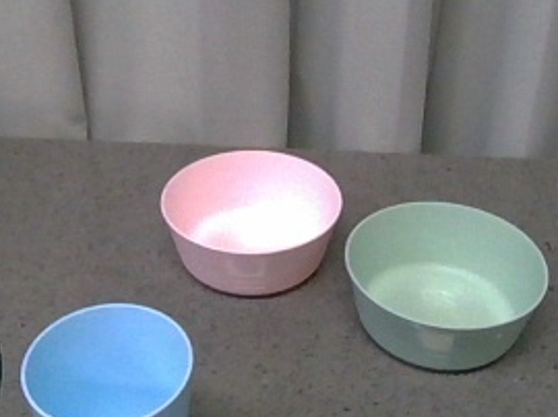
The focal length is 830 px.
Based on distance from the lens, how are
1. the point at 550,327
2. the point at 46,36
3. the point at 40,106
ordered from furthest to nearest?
1. the point at 40,106
2. the point at 46,36
3. the point at 550,327

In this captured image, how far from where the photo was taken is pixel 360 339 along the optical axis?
0.502 meters

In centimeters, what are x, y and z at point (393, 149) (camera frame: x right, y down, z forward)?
(9.6, -5.0, 69.2)

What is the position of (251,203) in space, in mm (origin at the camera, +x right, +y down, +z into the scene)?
(-21, -4, 597)

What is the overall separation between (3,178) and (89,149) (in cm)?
7.5

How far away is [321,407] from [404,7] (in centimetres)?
31.3

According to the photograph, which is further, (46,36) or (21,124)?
(21,124)

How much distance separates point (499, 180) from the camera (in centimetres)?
65.7

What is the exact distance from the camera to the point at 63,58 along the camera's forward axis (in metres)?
0.656

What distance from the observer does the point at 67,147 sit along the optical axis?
683mm

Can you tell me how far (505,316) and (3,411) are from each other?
29.6 cm

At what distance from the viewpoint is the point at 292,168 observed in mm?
584

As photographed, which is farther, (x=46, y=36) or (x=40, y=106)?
(x=40, y=106)

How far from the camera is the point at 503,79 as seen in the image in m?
0.678

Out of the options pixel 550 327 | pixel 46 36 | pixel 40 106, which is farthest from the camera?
pixel 40 106

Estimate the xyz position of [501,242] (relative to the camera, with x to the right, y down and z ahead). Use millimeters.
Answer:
(139, 21, 525)

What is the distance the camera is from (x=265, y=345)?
49.6 centimetres

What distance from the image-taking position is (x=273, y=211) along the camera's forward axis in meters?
0.593

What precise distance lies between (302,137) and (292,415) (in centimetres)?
31.5

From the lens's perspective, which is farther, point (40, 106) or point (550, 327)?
point (40, 106)

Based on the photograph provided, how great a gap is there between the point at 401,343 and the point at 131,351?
0.156 meters

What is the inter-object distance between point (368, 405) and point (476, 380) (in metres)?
0.065

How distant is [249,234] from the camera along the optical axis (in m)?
0.584
